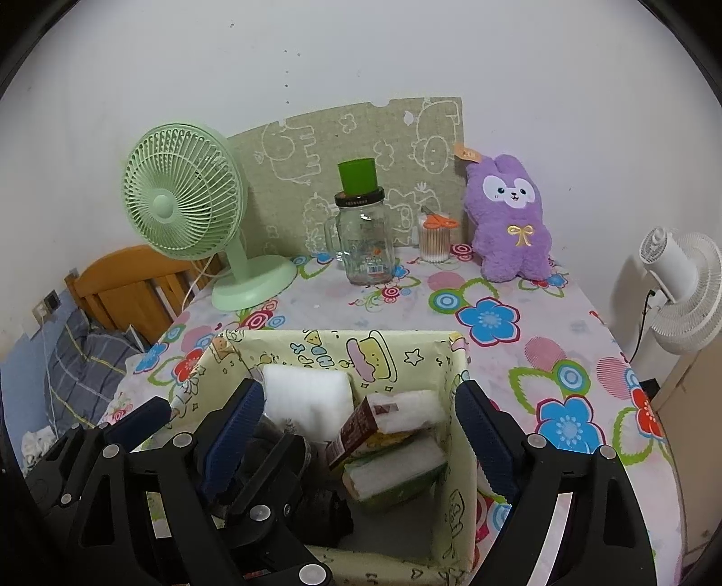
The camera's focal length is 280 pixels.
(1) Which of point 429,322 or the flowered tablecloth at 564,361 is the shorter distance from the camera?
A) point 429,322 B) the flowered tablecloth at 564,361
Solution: B
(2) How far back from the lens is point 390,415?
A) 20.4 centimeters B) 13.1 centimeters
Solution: B
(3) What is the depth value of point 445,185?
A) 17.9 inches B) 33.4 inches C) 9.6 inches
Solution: A
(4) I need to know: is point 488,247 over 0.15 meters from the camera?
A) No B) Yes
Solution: B
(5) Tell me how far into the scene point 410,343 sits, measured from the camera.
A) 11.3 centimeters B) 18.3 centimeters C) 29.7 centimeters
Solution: B
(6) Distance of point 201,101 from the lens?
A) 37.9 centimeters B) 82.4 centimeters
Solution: A
